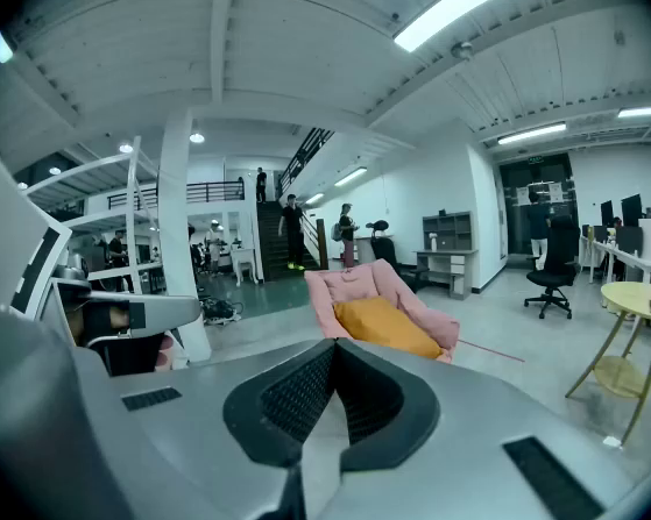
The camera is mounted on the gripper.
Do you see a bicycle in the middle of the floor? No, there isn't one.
distance camera the spot at <492, 291>
Give it in feet. Reply in plain English. I'd estimate 6.9 ft.
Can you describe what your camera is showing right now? A wide-angle view over a grey and black gripper shows a large white indoor workspace with soft seating, desks, office chairs, a staircase and several people standing around.
Is the pillow @ <383, 323> in excess of 6 ft from the lens? Write 1 for yes and 0 for no. 0
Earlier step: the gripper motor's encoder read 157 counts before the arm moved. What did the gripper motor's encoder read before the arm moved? It read 157 counts.
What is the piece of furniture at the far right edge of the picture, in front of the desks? A round yellow table
